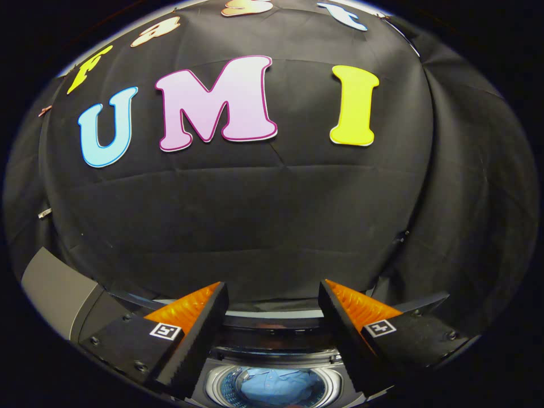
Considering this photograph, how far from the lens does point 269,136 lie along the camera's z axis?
0.483 meters

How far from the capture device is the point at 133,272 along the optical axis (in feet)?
2.376

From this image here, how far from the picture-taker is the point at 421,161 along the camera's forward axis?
1.700 feet

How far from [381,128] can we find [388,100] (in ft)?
0.446

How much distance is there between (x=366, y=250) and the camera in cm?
69.8

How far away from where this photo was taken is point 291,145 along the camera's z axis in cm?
49.8

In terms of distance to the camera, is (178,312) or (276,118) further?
(276,118)

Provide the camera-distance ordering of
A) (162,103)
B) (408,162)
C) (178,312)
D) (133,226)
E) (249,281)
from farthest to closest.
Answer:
(249,281)
(133,226)
(408,162)
(162,103)
(178,312)

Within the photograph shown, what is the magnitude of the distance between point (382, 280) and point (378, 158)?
2.473 feet

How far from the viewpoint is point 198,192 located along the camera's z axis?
0.556m

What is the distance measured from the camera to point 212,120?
1.481 ft

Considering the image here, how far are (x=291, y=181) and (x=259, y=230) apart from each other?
0.747 ft

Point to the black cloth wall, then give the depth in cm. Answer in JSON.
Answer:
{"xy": [270, 226], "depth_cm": 62.2}

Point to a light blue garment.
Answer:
(275,386)

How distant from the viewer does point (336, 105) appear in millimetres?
436

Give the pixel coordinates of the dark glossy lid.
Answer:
[275,334]

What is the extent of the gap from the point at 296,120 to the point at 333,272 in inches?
28.58

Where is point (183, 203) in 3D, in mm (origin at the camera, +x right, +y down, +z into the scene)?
(-299, -4, 569)

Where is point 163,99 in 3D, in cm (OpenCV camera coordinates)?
(-34.0, -37.6, 39.6)
